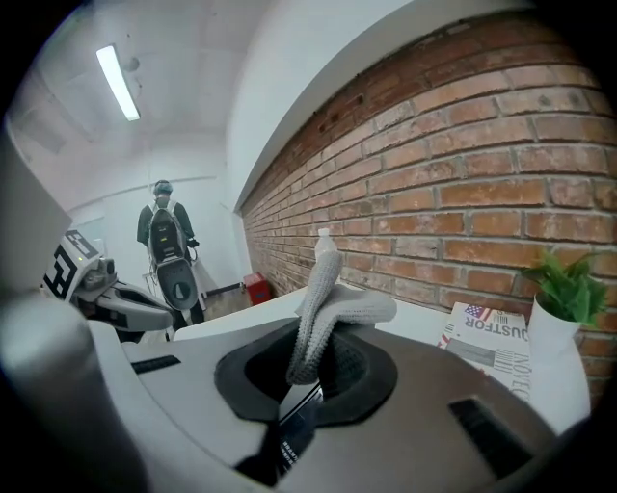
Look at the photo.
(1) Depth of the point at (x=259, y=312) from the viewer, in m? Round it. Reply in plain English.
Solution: About 0.43 metres.
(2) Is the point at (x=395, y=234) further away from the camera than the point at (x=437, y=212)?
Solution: Yes
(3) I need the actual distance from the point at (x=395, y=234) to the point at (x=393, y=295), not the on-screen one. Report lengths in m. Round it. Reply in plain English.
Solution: Straight line: 0.18 metres.
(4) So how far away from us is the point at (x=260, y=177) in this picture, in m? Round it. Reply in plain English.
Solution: The depth is 1.13 metres.
